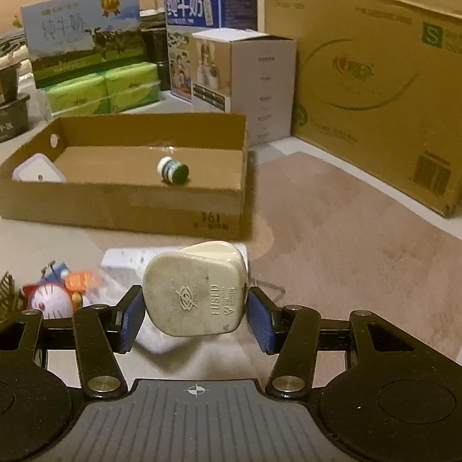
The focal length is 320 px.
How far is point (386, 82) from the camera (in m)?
0.350
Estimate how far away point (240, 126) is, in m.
0.471
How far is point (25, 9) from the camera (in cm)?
48.3
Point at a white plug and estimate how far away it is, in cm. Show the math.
Location: (195, 288)
Endpoints: (188, 246), (203, 335)
Span in the image = √((203 - 188)² + (335 - 246)²) = 90 px
Physical span ≈ 3.9 cm
Depth = focal length × physical span / span in the image = 320 × 3.9 / 90 = 13.9 cm
